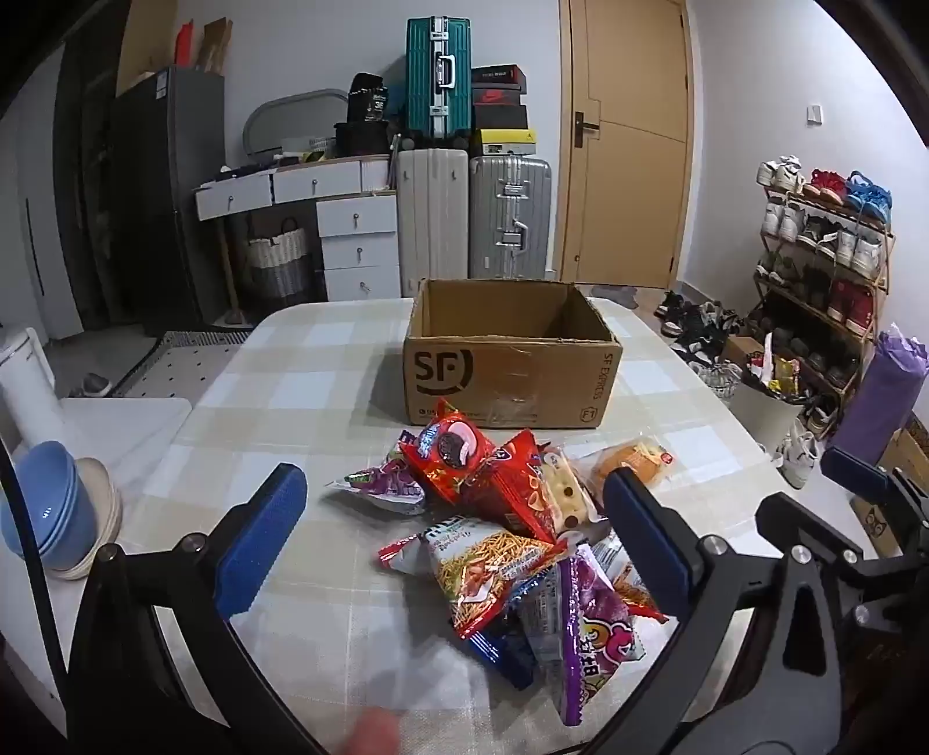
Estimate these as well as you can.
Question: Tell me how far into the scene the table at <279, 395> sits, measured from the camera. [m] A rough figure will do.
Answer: 0.41 metres.

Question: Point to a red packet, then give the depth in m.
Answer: <450, 459>, 0.25 metres

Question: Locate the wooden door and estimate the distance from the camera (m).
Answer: <633, 140>, 1.68 metres

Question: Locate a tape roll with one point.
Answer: Not in this picture.

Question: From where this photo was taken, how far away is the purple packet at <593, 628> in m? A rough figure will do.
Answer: 0.14 metres.

